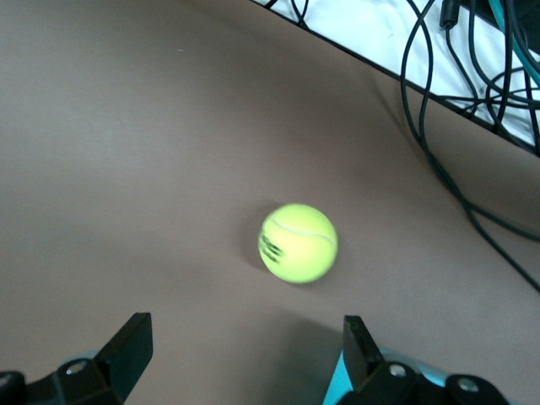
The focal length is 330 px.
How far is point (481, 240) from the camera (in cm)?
33.1
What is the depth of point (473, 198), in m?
0.336
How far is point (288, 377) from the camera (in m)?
0.302
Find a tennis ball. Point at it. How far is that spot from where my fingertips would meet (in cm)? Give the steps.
Where the fingertips would meet: at (250, 322), depth ≈ 16.4 cm
Tennis ball: at (297, 236), depth ≈ 25.5 cm
Ahead = object depth - fingertip depth = 25.5 - 16.4 = 9.1 cm
Right of the fingertips ≈ 3.0 cm
Down from the fingertips ≈ -3.4 cm
Distance = √(ahead² + right² + down²) = √(9.1² + 3.0² + (-3.4)²) = 10.2 cm
